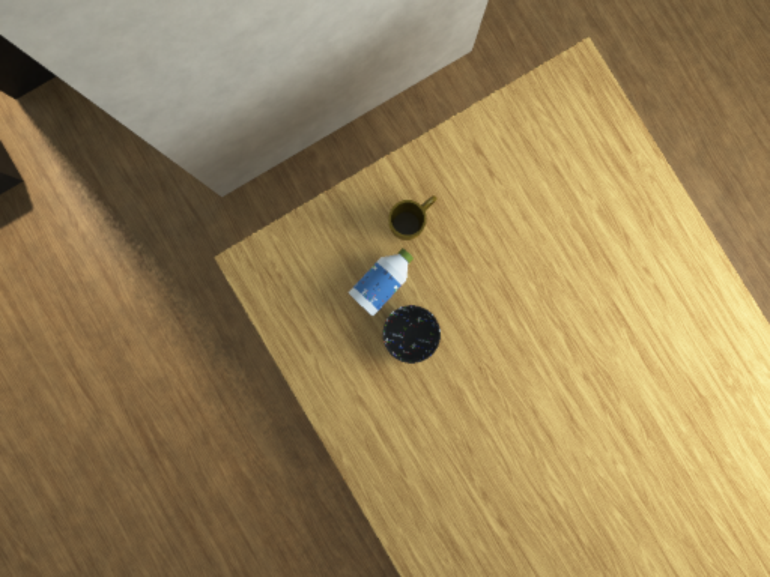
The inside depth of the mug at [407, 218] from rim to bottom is 0.08 meters.
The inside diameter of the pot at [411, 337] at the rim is 0.11 meters.
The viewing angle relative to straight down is 3 degrees.
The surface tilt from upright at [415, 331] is 90 degrees.
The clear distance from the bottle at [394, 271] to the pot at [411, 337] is 0.02 meters.
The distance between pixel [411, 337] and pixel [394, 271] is 0.14 meters.
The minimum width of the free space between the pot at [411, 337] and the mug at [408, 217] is 0.12 meters.
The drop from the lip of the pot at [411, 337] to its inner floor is 0.04 meters.
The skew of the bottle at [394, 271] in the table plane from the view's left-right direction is 47 degrees.
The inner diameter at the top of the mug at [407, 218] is 0.06 meters.
